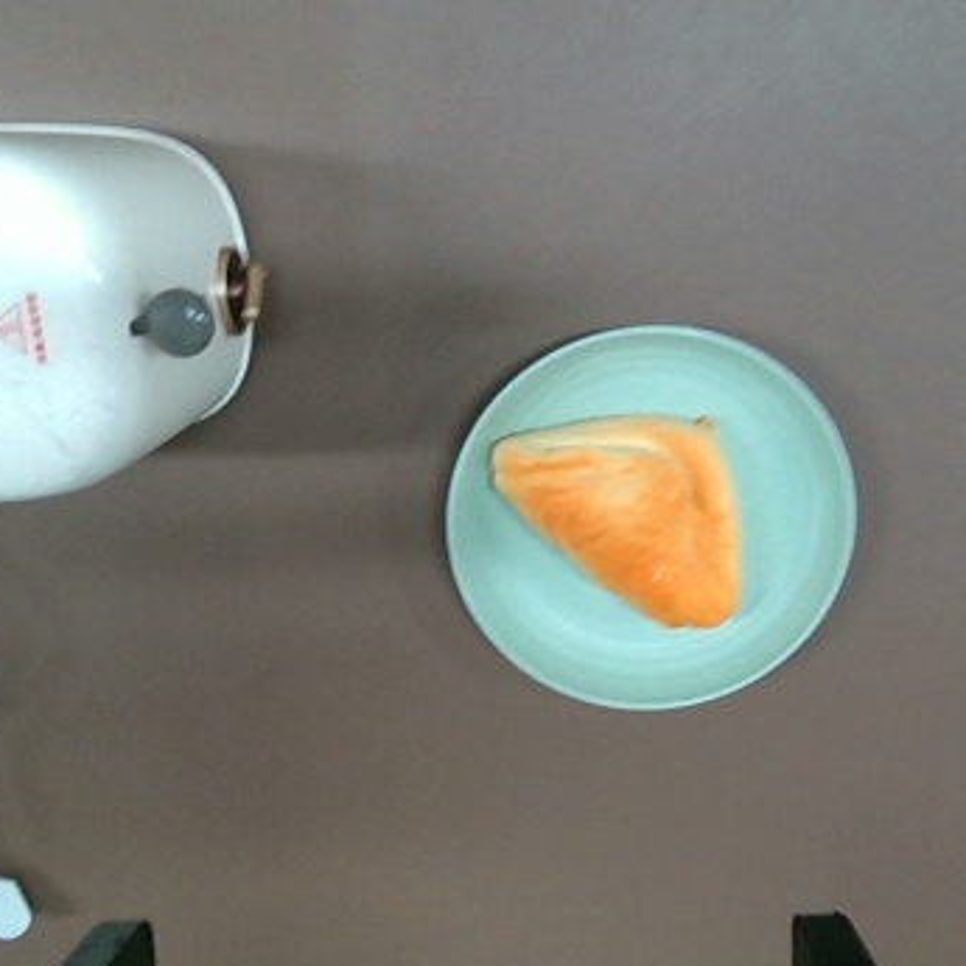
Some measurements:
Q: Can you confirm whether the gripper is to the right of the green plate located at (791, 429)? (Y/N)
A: N.
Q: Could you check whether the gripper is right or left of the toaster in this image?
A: Right.
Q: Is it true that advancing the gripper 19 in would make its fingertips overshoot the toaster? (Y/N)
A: Y.
